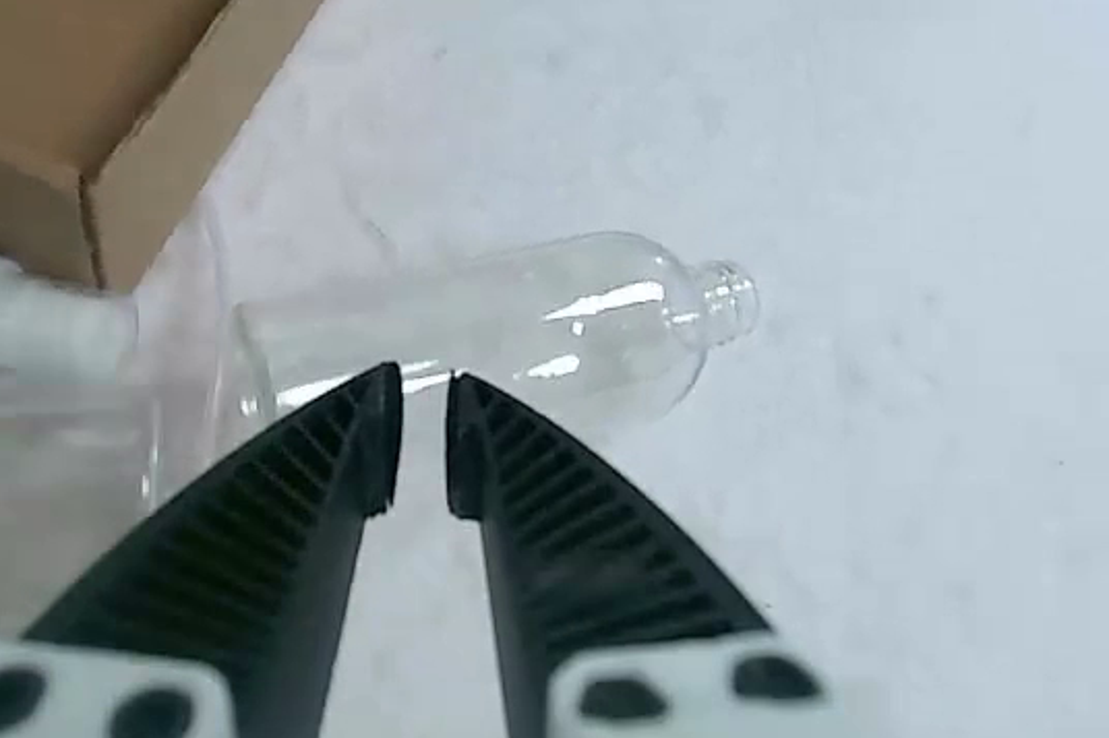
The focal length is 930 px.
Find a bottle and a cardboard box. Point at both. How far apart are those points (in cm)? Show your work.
Bottle: pixel (563, 323), depth ≈ 22.7 cm
Cardboard box: pixel (58, 25), depth ≈ 24.5 cm
Offset across the image ≈ 15.1 cm
Depth offset = 24.5 - 22.7 = 1.8 cm
Total distance = sqrt(offset across the image^2 + depth offset^2) = sqrt(15.1^2 + 1.8^2) = 15.2 cm
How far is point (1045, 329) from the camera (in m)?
0.266
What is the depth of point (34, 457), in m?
0.183
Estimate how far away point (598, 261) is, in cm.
23.9
